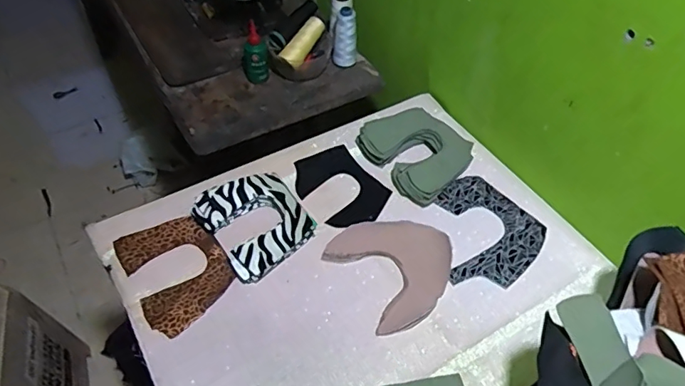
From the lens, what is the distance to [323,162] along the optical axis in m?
0.825

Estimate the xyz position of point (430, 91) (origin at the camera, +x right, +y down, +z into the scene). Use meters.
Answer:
(0.160, -0.185, 0.930)

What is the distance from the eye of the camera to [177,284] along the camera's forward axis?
683 millimetres

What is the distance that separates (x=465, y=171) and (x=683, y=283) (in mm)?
361

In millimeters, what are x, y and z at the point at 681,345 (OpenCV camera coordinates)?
(292, 132, 441)

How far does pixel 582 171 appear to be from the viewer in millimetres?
698

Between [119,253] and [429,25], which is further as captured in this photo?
[429,25]

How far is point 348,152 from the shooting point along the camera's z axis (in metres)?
0.832

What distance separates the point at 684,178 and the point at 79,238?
1.516 meters

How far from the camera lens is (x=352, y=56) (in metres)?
0.989

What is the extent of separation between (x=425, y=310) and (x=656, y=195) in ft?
1.010

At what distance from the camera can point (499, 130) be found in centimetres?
82.7

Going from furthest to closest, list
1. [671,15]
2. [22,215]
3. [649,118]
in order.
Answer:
[22,215] > [649,118] > [671,15]

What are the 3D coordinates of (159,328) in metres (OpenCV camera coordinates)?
(-0.230, 0.171, 0.642)

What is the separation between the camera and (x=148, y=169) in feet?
5.471

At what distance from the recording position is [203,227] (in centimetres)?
72.7

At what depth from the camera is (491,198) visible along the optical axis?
786mm

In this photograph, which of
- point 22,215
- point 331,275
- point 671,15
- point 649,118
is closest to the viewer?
point 671,15

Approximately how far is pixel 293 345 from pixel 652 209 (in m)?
0.464

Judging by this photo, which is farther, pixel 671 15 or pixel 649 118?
pixel 649 118

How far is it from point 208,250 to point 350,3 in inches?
20.97

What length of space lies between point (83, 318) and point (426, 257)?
1.125 m

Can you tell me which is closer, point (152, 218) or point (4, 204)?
point (152, 218)
